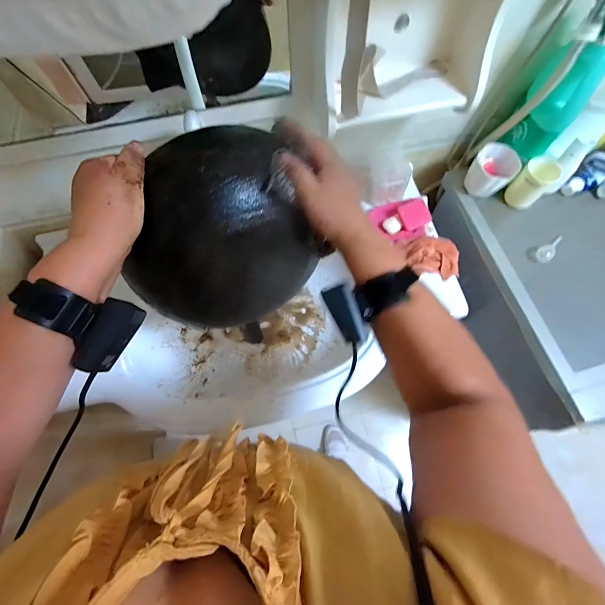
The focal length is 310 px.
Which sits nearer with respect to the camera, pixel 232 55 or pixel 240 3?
pixel 240 3

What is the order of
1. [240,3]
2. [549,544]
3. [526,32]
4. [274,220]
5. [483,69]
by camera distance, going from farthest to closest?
1. [240,3]
2. [526,32]
3. [483,69]
4. [274,220]
5. [549,544]

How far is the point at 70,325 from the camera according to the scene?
277 mm

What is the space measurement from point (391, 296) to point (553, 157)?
25.41 inches

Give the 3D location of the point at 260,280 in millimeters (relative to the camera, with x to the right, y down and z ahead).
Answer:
(-55, -29, 413)

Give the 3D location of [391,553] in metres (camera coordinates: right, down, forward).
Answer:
(0.047, 0.132, 0.164)

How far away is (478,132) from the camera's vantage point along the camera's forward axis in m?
0.705

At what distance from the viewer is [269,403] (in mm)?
586

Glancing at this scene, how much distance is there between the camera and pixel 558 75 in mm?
550

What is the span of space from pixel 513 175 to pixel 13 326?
856 mm

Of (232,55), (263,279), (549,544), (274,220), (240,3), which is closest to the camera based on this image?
(549,544)

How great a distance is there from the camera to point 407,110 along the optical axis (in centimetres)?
51.1

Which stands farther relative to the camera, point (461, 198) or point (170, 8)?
point (461, 198)

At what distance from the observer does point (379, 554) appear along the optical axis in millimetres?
161

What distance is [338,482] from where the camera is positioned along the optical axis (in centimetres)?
21.5

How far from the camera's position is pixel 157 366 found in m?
0.674

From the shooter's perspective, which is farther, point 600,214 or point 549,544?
point 600,214

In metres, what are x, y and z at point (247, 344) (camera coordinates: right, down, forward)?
(-0.134, 0.103, 0.757)

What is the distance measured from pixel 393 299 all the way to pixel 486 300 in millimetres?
529

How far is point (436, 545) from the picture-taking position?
16.8cm

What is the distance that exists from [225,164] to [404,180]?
0.505 meters

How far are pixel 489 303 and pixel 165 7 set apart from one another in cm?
75.9
